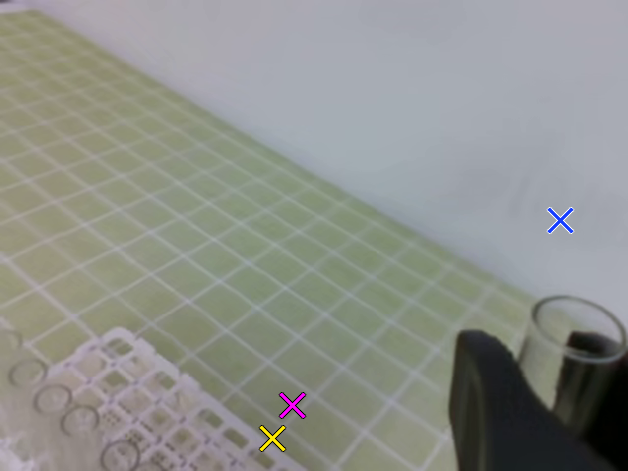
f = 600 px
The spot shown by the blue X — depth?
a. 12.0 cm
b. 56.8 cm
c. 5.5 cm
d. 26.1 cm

b.

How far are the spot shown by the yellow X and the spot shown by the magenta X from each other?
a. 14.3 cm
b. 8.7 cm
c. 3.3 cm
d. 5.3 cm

c.

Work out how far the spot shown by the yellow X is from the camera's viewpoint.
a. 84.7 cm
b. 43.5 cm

b.

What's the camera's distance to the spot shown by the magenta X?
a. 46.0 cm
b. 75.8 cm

a.

